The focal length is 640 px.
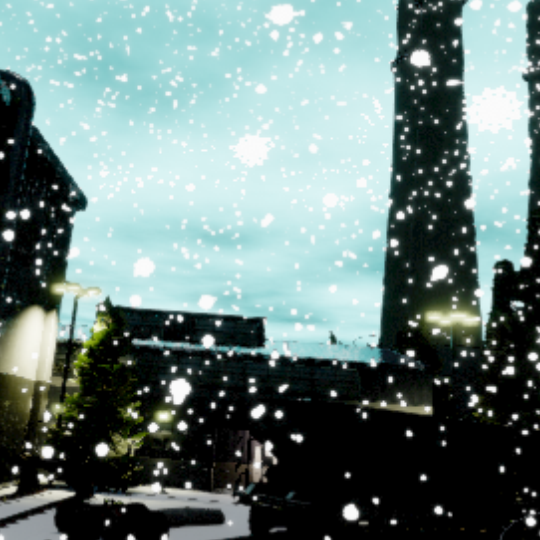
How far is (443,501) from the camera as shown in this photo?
22.9m

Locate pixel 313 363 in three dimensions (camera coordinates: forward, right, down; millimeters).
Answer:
(37058, 2375, 5397)

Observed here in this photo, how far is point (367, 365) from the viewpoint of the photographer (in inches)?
1462

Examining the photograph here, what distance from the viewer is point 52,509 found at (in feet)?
74.6

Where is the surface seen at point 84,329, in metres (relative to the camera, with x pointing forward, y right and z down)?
(45.01, -13.46, 4.32)

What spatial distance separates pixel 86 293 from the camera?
110 feet

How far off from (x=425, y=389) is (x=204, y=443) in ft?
42.2

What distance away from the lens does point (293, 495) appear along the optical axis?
60.8 ft

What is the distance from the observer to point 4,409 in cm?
2900

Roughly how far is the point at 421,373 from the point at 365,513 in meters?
18.0

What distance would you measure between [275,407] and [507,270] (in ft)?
113

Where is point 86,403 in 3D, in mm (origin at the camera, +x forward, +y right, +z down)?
(32026, -9459, 6831)

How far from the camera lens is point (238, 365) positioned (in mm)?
37037

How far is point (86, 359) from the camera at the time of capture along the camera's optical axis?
32149 millimetres

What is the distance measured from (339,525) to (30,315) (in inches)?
764

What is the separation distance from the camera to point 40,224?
32055 millimetres
